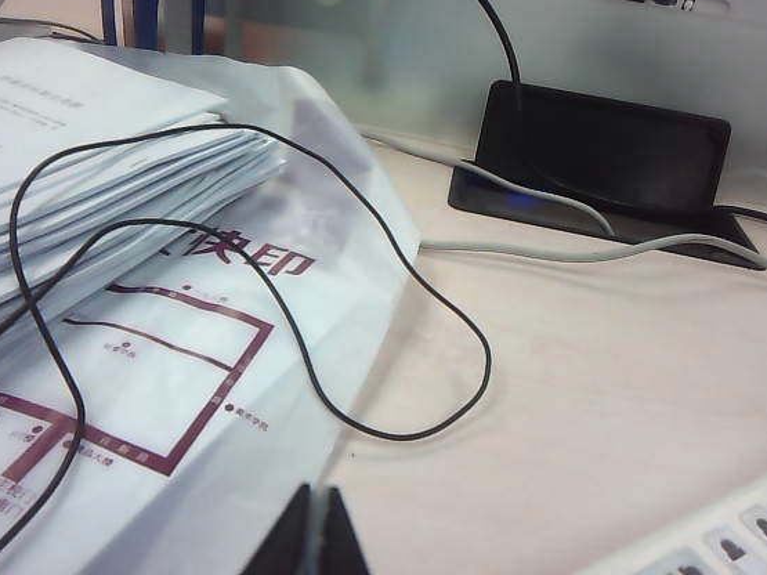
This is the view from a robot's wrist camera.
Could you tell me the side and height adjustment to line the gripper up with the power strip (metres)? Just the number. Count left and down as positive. -0.152, +0.136
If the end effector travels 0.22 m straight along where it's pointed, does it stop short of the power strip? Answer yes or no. No
